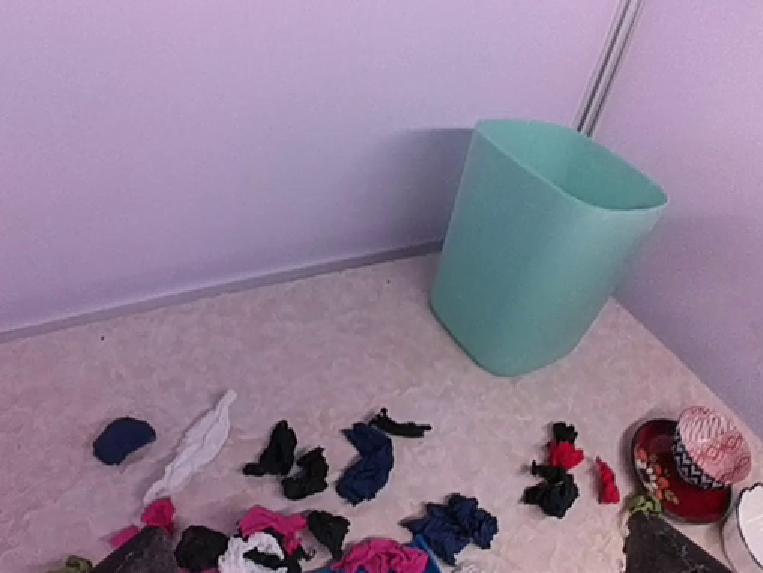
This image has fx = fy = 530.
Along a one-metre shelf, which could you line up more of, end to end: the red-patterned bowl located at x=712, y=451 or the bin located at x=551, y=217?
the red-patterned bowl
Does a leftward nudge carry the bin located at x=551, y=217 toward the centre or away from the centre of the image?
toward the centre
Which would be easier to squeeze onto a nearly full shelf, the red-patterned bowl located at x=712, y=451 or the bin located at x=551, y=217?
the red-patterned bowl
